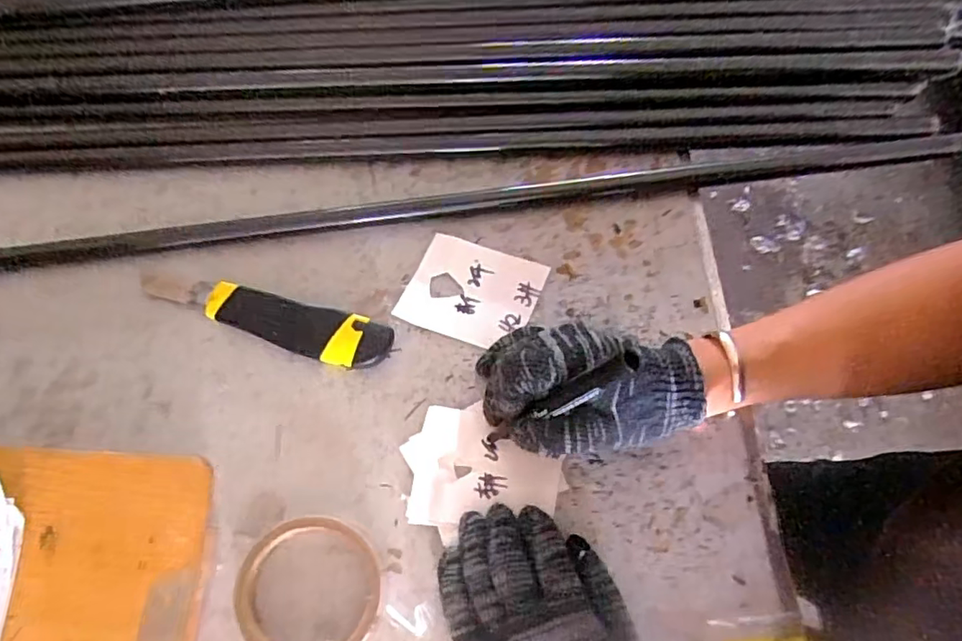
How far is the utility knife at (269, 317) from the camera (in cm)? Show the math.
Edges: (142, 285), (392, 349)
Real size across the view ≈ 18.9 cm
Apparent size = √((392 − 142)² + (349 − 285)²) = 258 px
Focal length ≈ 570 px
Depth = focal length × real size ÷ apparent size = 570 × 18.9 ÷ 258 = 41.8 cm
